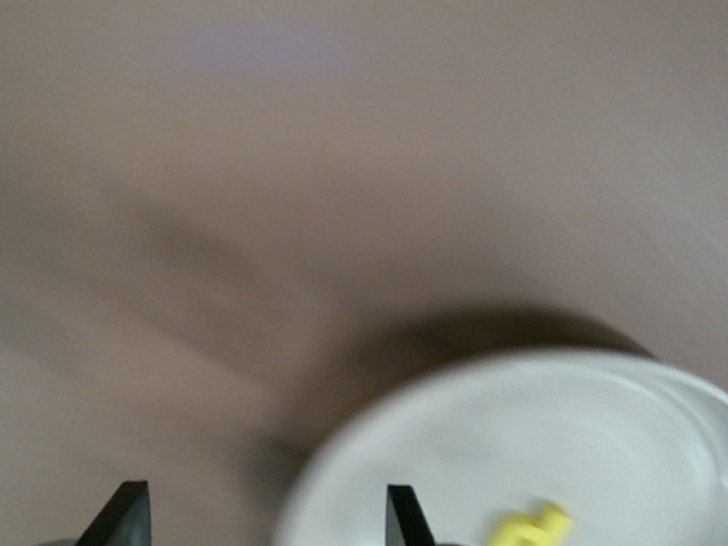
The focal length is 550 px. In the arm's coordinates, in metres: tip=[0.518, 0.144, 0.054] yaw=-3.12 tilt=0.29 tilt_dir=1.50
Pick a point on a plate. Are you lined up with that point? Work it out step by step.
Plate: pixel (620, 440)
Spot straight below the gripper: (281, 403)
Offset right in the picture ≈ 0.133 m
Offset up in the picture ≈ -0.012 m
Picture right, in the arm's axes = (cos(yaw), sin(yaw)) = (cos(-3.12), sin(-3.12)) = (-1.000, -0.022)
Picture up, in the arm's axes = (-sin(yaw), cos(yaw)) = (0.022, -1.000)
Move = offset right * picture right + offset up * picture up = 0.133 * (-1.000, -0.022) + (-0.012) * (0.022, -1.000) = (-0.133, 0.009) m
New position = tip + move = (0.518, 0.144) + (-0.133, 0.009) = (0.385, 0.153) m
Length of the move = sqrt((-0.133)^2 + 0.009^2) = 0.133 m
Lined up (within 0.02 m)? 0.133 >= 0.02, so no
